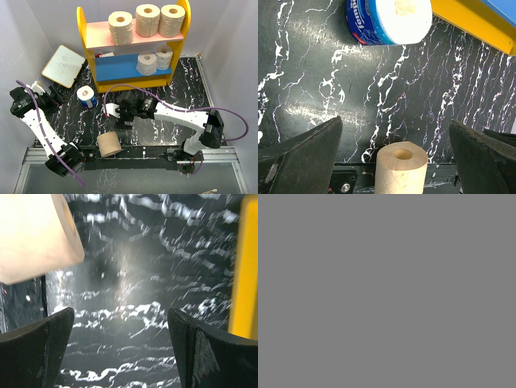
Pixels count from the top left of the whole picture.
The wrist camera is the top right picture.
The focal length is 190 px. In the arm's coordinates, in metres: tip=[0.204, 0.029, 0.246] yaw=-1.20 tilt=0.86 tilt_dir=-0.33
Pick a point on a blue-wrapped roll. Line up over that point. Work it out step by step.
Blue-wrapped roll: pixel (390, 10)
Going straight down, the gripper lands at: (316, 81)
Gap right in the image ≈ 0.079 m
Gap up in the image ≈ 0.108 m
Image right, in the arm's axes = (cos(yaw), sin(yaw)) = (cos(-1.20), sin(-1.20)) = (0.362, -0.932)
Image up, in the arm's axes = (-sin(yaw), cos(yaw)) = (0.932, 0.362)
Move = gap right × image right + gap up × image up = 0.079 × (0.362, -0.932) + 0.108 × (0.932, 0.362) = (0.129, -0.035) m
Goal = tip + move = (0.204, 0.029) + (0.129, -0.035) = (0.333, -0.006) m
Distance to move = √(0.129² + (-0.035)²) = 0.134 m
Lined up to begin with (within 0.02 m)? 0.134 ≥ 0.02, so no
